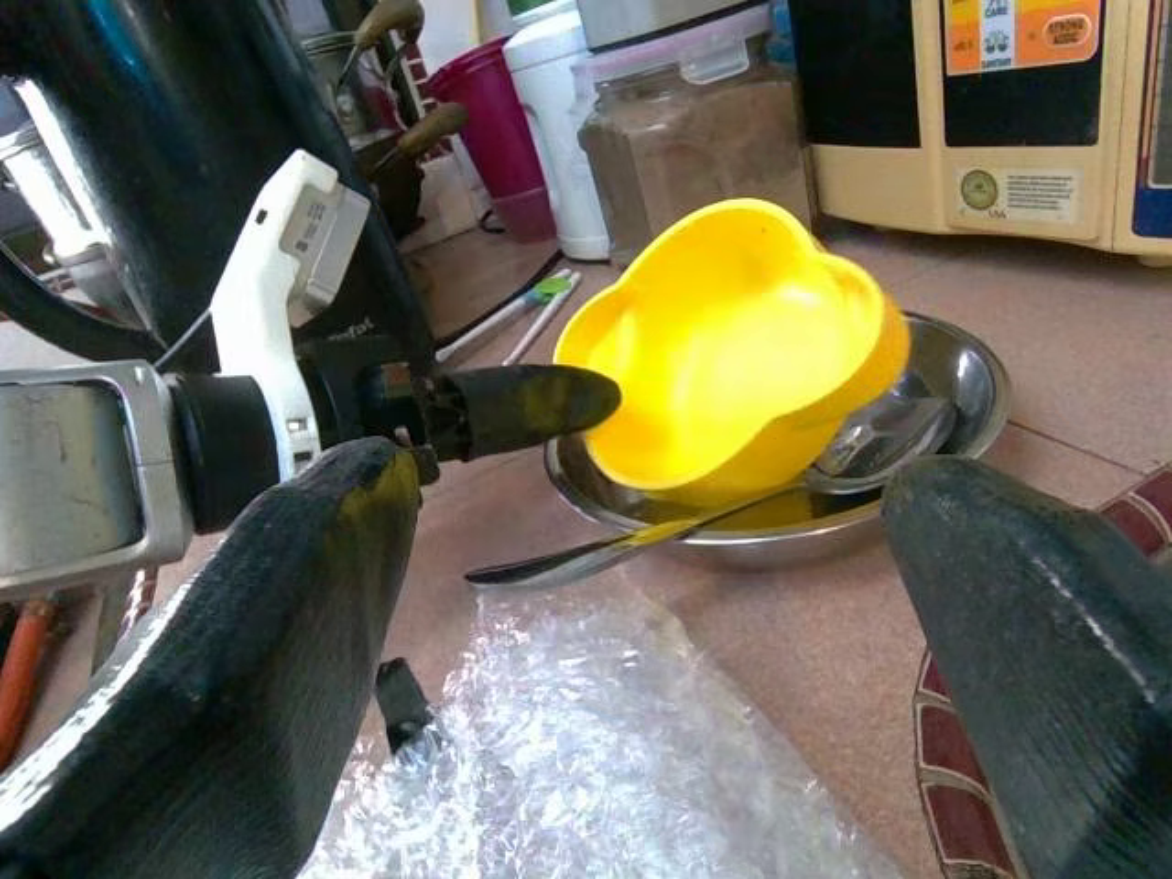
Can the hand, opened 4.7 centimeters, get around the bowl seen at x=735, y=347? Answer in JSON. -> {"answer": false}
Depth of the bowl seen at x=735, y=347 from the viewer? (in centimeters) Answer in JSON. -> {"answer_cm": 27.2}
